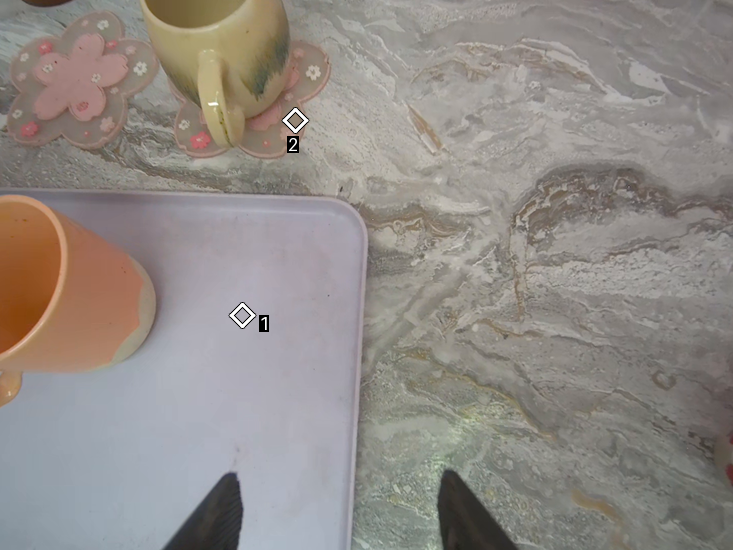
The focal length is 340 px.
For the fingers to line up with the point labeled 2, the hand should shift 3.3 cm to the left.
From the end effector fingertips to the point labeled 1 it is 18.8 cm.
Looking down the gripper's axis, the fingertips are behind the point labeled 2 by 27.6 cm.
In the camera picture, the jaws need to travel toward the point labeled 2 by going up.
